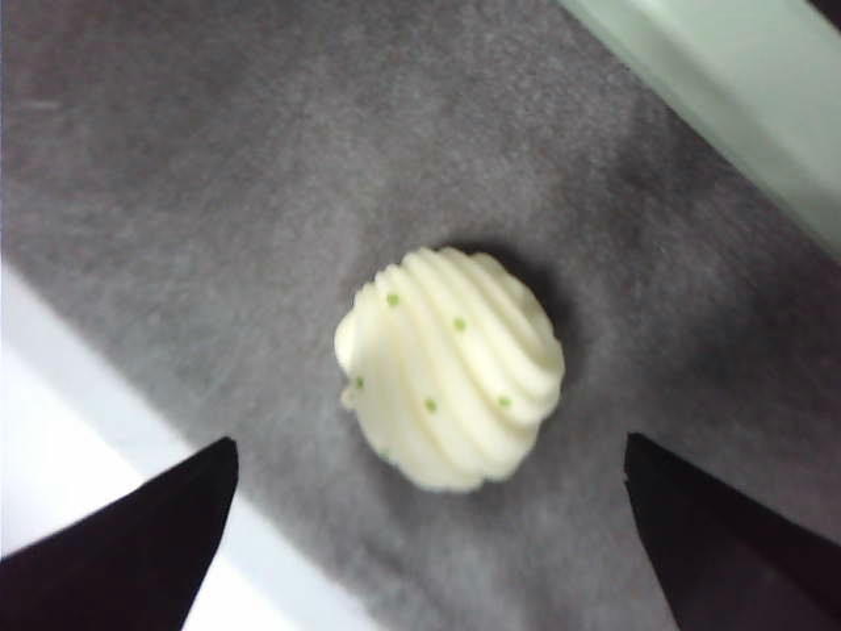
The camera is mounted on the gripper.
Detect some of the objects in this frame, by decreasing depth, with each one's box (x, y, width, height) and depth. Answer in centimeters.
- white plastic strip: [0, 266, 377, 365], 17.5 cm
- cream swirled ball: [335, 248, 230, 244], 13.1 cm
- white plastic strip: [560, 0, 281, 256], 9.6 cm

